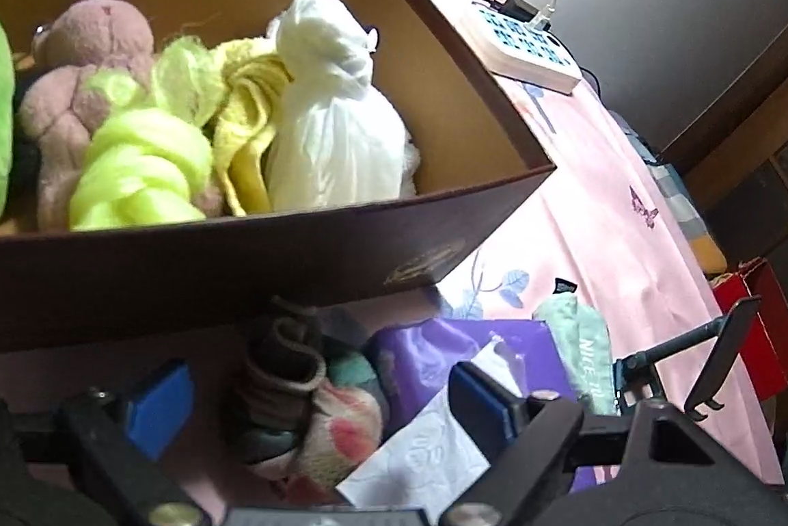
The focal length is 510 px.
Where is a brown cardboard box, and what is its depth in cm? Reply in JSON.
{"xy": [105, 283], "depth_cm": 14.0}
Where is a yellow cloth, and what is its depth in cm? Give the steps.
Position in the image: (242, 118)
Edges: (212, 127), (276, 127)
Size in the image = 276 - 212 = 64 px
Real size ~ 3.0 cm
Distance = focal length * real size / size in the image = 510 * 3.0 / 64 = 23.9 cm
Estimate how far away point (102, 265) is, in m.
0.129
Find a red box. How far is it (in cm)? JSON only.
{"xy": [762, 330], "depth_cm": 51.3}
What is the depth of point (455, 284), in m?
0.310
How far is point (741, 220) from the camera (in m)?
1.274
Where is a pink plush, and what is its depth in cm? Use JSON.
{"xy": [85, 63], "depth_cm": 22.8}
